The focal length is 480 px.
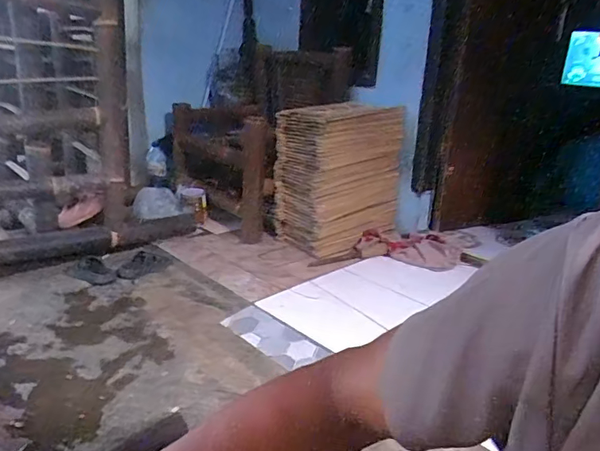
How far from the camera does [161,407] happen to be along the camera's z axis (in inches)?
43.02

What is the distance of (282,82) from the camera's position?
2083mm

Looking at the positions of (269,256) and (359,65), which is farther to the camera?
(359,65)

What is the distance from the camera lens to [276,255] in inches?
68.71

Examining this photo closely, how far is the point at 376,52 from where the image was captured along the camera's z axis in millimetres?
1942

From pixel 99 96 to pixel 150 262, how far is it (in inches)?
23.90

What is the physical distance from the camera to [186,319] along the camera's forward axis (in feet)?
4.590

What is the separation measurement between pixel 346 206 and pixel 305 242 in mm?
202

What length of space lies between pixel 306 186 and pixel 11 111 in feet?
3.360

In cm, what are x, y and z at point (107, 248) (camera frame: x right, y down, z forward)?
(-66.8, 7.9, 167.5)

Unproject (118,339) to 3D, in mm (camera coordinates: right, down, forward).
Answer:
(-493, 311, 1316)

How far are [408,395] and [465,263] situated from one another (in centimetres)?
144.4

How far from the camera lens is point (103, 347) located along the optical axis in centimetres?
128.8

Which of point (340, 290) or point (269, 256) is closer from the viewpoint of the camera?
point (340, 290)

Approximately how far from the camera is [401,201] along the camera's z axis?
1.893m

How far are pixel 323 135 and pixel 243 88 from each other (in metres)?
0.641

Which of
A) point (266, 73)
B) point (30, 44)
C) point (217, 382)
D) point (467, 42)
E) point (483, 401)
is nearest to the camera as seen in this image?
point (483, 401)

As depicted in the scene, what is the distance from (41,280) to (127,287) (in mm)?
268

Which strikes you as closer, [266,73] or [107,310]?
[107,310]

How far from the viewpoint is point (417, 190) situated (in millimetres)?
1925

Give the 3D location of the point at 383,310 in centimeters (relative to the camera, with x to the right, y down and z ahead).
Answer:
(24.3, 24.8, 141.5)

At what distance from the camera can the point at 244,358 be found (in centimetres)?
122.8

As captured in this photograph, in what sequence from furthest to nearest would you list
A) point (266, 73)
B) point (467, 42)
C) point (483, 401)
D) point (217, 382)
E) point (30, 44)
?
point (266, 73) > point (467, 42) > point (30, 44) > point (217, 382) > point (483, 401)
